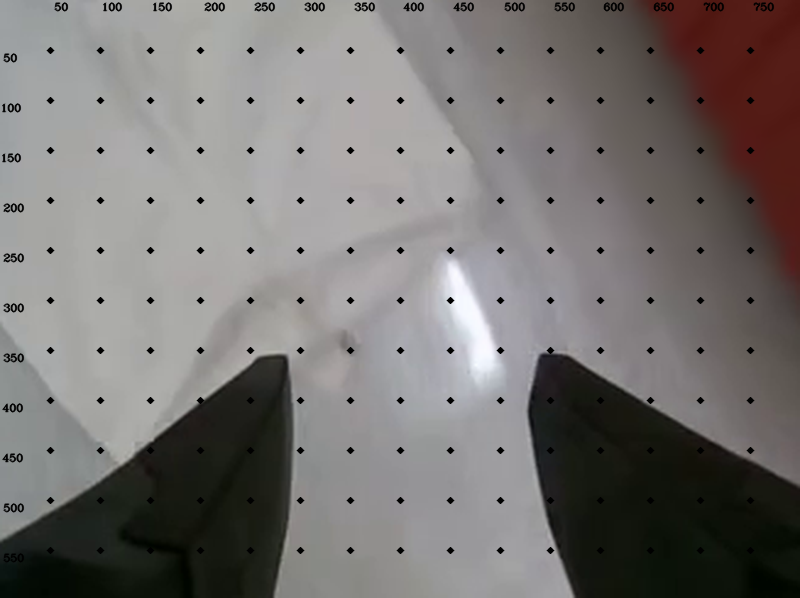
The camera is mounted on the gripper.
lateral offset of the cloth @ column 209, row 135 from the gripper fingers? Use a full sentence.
The side-to-side move that centers the gripper on the cloth @ column 209, row 135 is 0.082 m to the left.
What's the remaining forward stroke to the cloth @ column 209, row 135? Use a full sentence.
For the fingertips to be even with the cloth @ column 209, row 135, the arm must advance 0.355 m.
